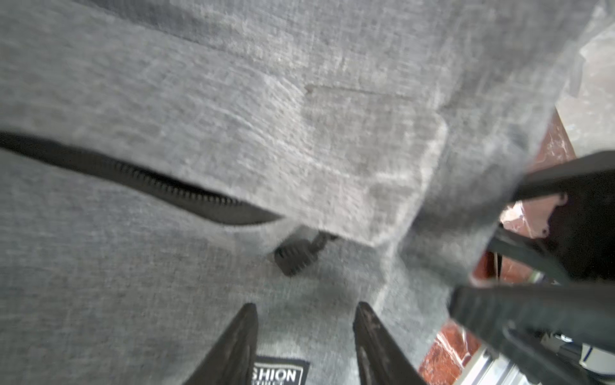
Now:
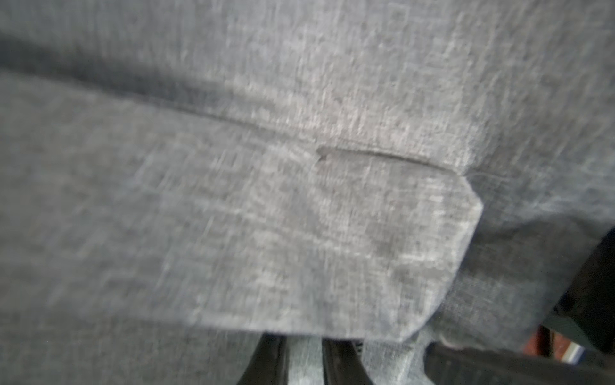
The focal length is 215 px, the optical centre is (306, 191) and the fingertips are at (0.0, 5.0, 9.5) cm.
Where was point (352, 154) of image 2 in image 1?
[336, 89]
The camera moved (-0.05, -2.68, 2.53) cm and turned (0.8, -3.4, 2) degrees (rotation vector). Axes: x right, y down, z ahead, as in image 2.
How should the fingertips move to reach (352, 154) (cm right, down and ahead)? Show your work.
Match in image 1: (336, 89)
Lens distortion: small, but non-square pixels can throw off triangulation
Estimated depth: about 7.7 cm
Right of the camera = (x - centre x) * depth / focal length = (352 - 306) * 7.7 / 215 = 1.6 cm
Down from the camera = (y - centre y) * depth / focal length = (154 - 191) * 7.7 / 215 = -1.3 cm
From the fingertips = (right, down, depth) - fingertips = (1.6, -1.3, 7.7) - (0.0, 5.0, 9.5) = (1.6, -6.3, -1.8) cm
Between the fingers? no
